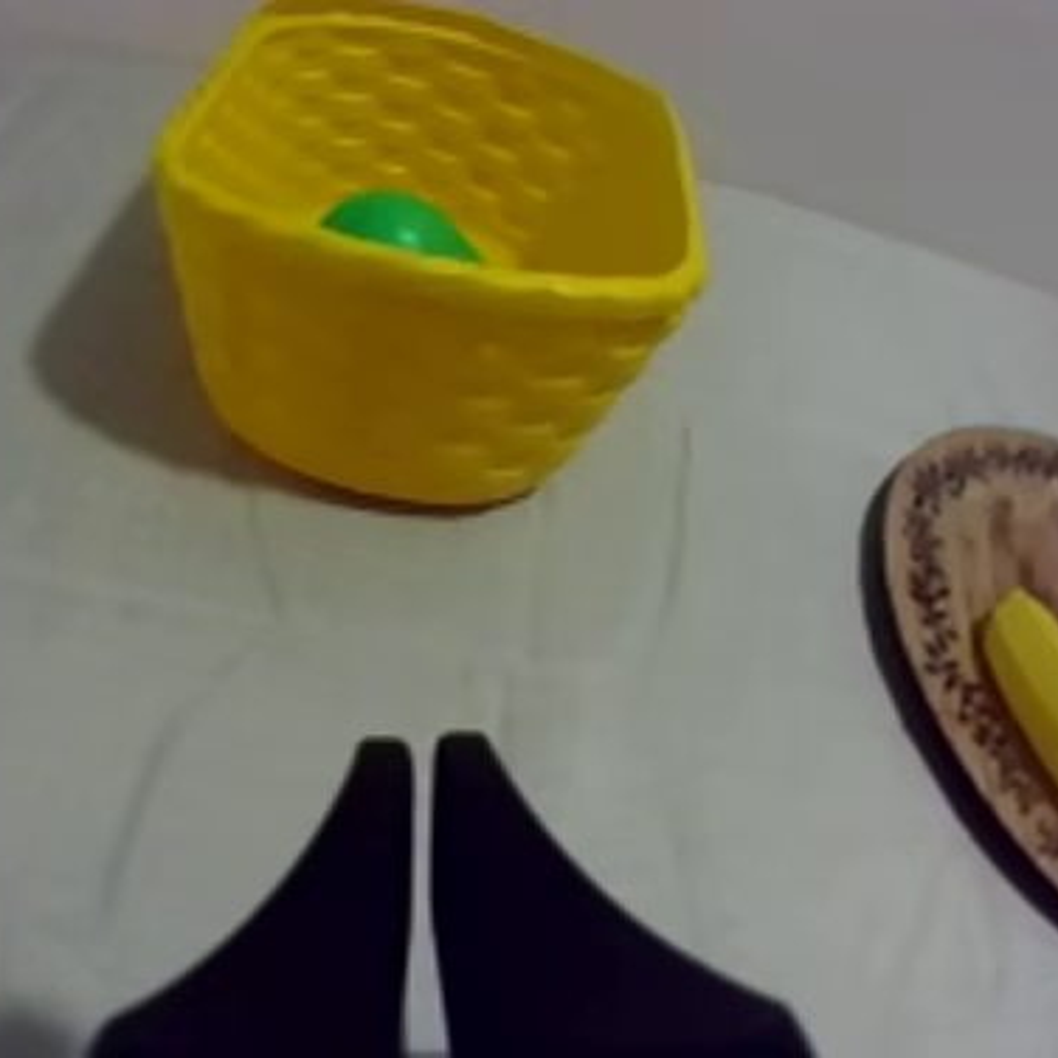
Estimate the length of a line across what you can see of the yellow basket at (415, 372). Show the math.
Physical span: about 17.6 cm
Edges: (159, 158), (657, 345)
Span in the image = sqrt((657 - 159)^2 + (345 - 158)^2) = 532 px
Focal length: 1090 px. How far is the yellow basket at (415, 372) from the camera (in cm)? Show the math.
Distance = focal length * physical span / span in the image = 1090 * 17.6 / 532 = 36.1 cm
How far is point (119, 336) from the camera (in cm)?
44.6
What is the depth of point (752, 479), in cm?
47.1
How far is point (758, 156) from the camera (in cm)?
66.2
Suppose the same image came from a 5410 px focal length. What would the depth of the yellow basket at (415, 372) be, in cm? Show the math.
Distance = focal length * physical span / span in the image = 5410 * 17.6 / 532 = 179.0 cm
